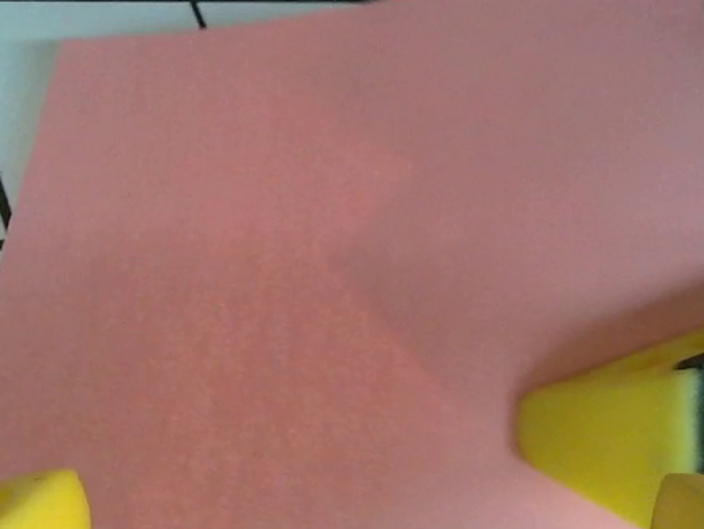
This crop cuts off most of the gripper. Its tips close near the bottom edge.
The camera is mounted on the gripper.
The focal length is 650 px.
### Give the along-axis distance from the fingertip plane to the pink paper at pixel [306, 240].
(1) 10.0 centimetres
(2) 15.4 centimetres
1

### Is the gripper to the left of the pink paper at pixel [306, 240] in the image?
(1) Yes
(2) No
2

